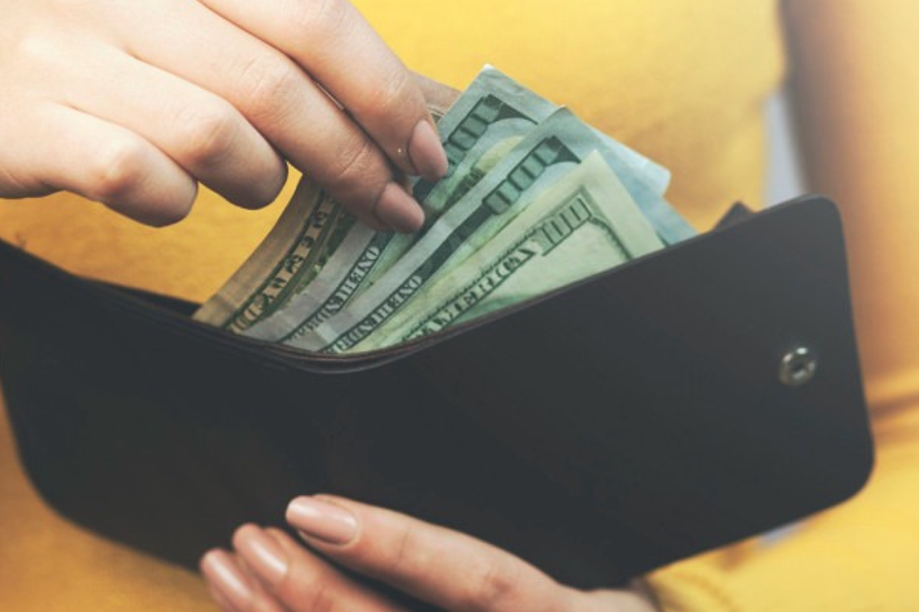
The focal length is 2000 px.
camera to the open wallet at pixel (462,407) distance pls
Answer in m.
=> 0.425 metres
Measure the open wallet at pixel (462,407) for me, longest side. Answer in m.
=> 0.185 metres
